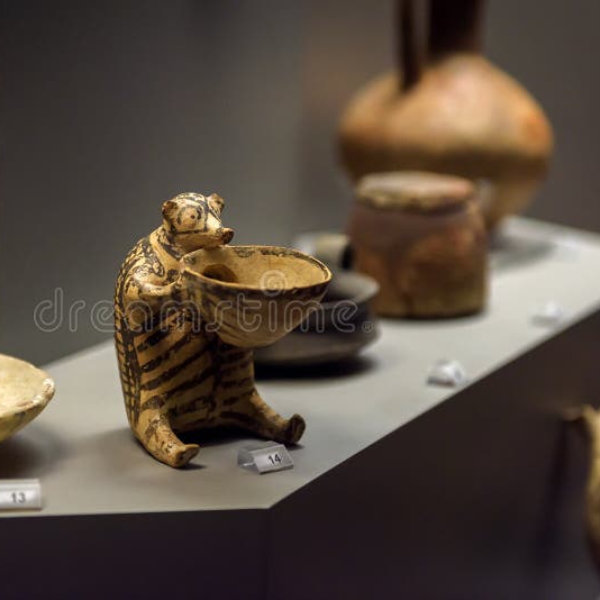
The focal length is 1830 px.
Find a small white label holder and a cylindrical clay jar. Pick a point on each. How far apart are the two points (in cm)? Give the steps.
Small white label holder: pixel (265, 458), depth ≈ 73.8 cm
Cylindrical clay jar: pixel (420, 243), depth ≈ 97.8 cm
Gap across the image ≈ 13.1 cm
Depth gap = 97.8 - 73.8 = 24.0 cm
Distance = √(gap across the image² + depth gap²) = √(13.1² + 24.0²) = 27.3 cm
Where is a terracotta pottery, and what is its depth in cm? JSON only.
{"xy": [205, 328], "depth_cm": 74.7}
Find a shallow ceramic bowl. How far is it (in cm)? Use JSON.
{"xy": [253, 290], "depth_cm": 68.9}
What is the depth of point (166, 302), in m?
0.72
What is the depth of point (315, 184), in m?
1.27
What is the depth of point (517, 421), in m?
0.94
